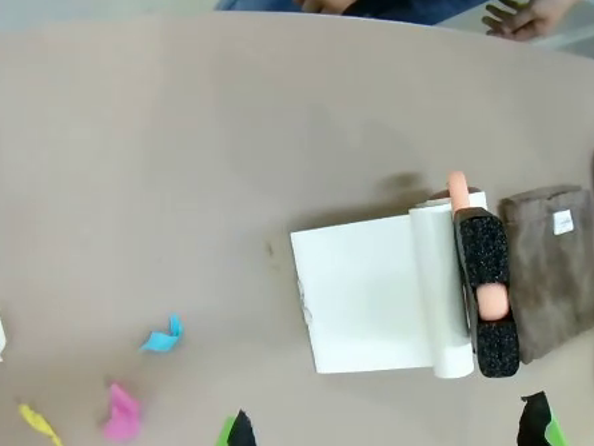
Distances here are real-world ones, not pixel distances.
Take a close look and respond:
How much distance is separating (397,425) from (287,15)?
0.332 meters

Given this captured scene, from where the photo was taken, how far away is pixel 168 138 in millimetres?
300

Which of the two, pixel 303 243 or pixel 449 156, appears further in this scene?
pixel 449 156

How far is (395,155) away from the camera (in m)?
0.380

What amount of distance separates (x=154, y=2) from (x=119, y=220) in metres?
1.065

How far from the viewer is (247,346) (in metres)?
0.312

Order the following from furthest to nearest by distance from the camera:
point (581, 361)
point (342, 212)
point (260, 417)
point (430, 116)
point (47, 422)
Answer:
point (581, 361) > point (430, 116) > point (342, 212) > point (260, 417) > point (47, 422)

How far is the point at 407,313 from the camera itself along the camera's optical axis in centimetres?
29.6

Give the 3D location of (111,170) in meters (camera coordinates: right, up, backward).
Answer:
(-0.113, 0.033, -0.282)

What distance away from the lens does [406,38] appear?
1.304 feet

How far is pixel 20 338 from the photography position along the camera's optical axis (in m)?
0.248

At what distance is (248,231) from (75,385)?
148mm

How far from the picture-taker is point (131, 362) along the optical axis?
10.92 inches

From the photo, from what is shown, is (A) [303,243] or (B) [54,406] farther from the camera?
(A) [303,243]

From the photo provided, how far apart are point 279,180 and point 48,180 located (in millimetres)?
153

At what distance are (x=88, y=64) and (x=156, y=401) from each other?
0.214m

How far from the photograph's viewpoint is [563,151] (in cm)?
49.7

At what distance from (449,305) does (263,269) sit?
123 mm

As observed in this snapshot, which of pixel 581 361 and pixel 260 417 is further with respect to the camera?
pixel 581 361

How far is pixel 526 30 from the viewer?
25.45 inches

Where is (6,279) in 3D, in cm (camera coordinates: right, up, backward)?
(-17.1, -2.9, -24.7)

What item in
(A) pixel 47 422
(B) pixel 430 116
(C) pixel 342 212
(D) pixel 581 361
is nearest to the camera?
(A) pixel 47 422

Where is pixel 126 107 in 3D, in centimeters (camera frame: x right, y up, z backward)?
(-10.8, 7.3, -28.8)
